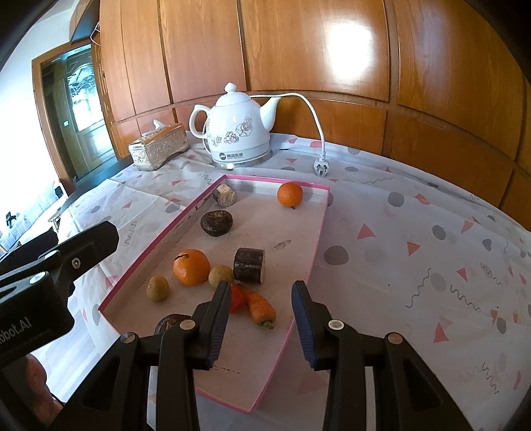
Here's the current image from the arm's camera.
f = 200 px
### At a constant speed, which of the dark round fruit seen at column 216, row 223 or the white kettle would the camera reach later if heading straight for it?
The white kettle

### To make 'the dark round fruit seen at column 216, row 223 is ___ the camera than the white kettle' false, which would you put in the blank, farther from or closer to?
Farther from

